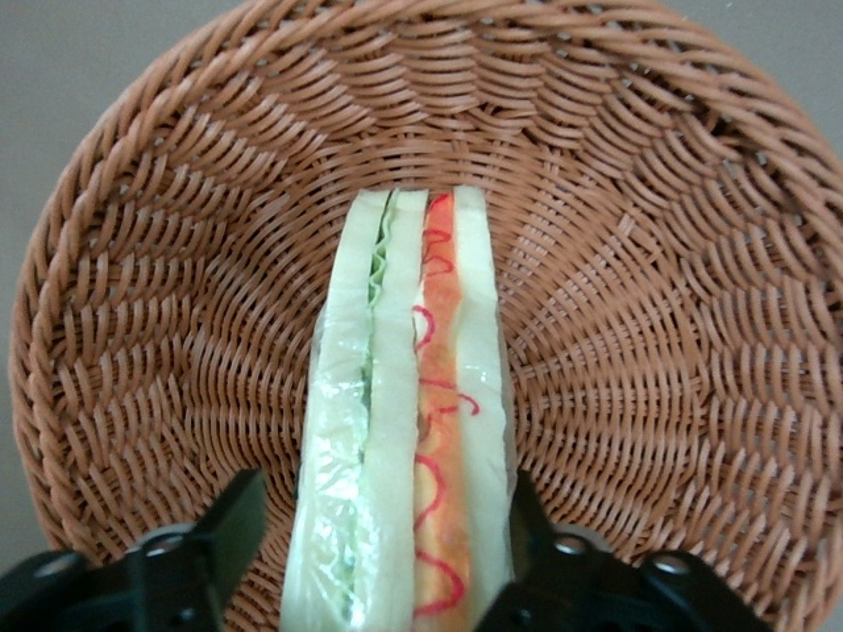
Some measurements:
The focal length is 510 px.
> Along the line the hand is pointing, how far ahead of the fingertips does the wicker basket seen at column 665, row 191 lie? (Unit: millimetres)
about 36 millimetres
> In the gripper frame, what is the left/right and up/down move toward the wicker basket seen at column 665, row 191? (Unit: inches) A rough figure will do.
4 inches right; 4 inches up
